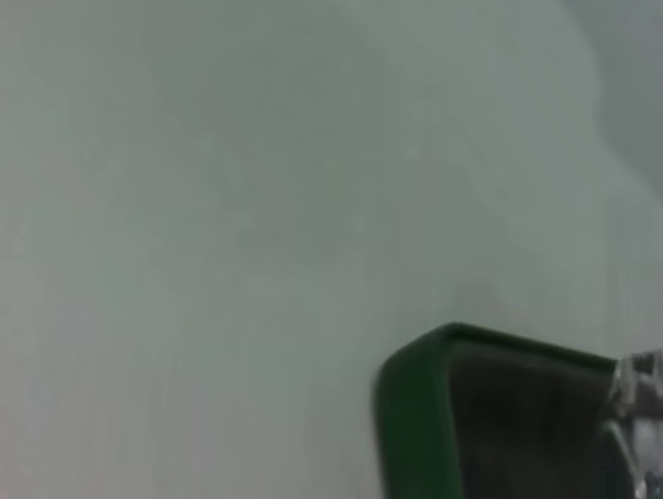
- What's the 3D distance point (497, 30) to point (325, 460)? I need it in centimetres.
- 12.9 centimetres
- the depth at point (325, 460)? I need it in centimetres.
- 20.1 centimetres
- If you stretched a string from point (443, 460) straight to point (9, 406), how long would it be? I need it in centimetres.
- 7.2 centimetres
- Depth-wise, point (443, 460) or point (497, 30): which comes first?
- Point (443, 460)
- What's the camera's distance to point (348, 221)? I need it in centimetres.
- 22.7 centimetres
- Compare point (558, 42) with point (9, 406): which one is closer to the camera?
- Point (9, 406)
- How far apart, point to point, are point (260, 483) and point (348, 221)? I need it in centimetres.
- 5.6 centimetres
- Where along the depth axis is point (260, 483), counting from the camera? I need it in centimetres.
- 19.1 centimetres
